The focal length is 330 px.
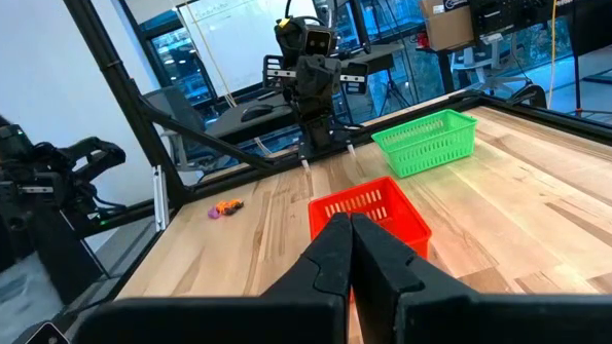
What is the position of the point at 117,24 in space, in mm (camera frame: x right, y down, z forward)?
(-1823, -1438, 3270)

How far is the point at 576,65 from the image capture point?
265.1 cm

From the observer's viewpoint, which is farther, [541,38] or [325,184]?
[541,38]

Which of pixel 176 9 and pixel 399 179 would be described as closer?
pixel 399 179

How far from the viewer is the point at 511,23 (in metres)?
2.047

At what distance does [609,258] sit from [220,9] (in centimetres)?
341.8

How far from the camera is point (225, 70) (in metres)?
3.275

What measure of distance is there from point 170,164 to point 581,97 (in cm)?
320.9

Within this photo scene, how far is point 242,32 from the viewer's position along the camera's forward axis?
316.0 cm

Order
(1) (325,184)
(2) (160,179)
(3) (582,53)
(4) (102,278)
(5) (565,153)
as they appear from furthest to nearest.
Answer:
(3) (582,53), (4) (102,278), (2) (160,179), (1) (325,184), (5) (565,153)

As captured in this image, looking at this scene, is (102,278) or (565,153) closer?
(565,153)

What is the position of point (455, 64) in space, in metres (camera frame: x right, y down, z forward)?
(1.487, -1.076, 3.224)

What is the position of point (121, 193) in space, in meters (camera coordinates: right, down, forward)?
(-1.787, 0.209, 3.303)

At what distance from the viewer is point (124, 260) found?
2791 millimetres

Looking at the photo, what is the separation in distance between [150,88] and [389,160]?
349.3cm

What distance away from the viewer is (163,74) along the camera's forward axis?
11.702ft

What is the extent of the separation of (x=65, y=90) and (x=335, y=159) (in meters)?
2.961

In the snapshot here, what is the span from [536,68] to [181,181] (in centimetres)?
377.2

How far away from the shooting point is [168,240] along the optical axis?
62.8cm

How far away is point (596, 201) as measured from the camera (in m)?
0.335

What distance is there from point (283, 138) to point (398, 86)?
8.214 ft

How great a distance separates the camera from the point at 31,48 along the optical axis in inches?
101.98

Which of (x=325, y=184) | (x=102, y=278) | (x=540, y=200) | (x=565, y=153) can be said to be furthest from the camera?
(x=102, y=278)
